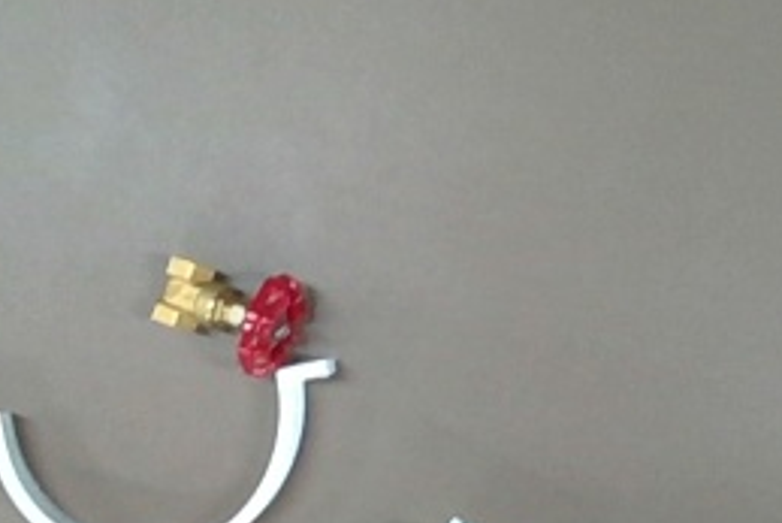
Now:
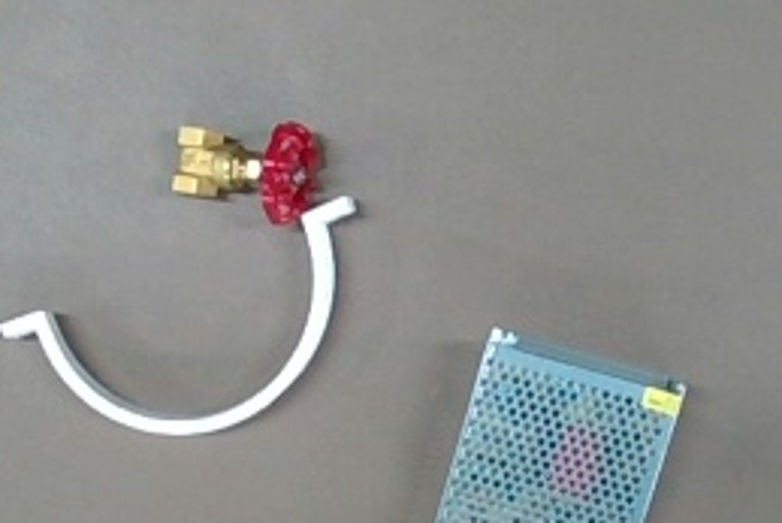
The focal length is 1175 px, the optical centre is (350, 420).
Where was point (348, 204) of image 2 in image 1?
[328, 366]
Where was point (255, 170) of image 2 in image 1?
[237, 317]
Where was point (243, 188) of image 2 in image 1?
[224, 328]
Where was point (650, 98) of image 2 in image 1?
[655, 318]
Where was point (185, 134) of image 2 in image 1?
[175, 265]
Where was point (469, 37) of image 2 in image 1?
[483, 221]
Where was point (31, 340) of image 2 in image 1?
out of view
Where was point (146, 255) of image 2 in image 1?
[115, 374]
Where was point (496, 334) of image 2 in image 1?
out of view
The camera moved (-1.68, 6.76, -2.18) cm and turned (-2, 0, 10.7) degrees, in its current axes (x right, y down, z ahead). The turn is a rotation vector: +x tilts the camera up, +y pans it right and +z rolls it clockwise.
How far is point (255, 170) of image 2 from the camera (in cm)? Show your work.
Same point in image 1: (237, 317)
Lens distortion: small
With the camera's turn undone = (237, 317) rotated by (2, 0, -10.7) degrees = (216, 299)
Disparity in y = 299 - 170 = 129 px
Pixels from centre = 299 - 420 = -121 px
Depth = (focal length * move down - pixels from centre * move ahead) / disparity = (1175 * 6.76 - (-121) * (-2.18)) / 129 = (7943 - 263.78) / 129 = 7679.22 / 129 = 59.5 cm
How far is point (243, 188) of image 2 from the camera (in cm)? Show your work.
Same point in image 1: (224, 328)
Lens distortion: small
With the camera's turn undone = (224, 328) rotated by (2, 0, -10.7) degrees = (205, 312)
Disparity in y = 312 - 188 = 124 px
Pixels from centre = 312 - 420 = -108 px
Depth = (focal length * move down - pixels from centre * move ahead) / disparity = (1175 * 6.76 - (-108) * (-2.18)) / 124 = (7943 - 235.44) / 124 = 7707.56 / 124 = 62.2 cm
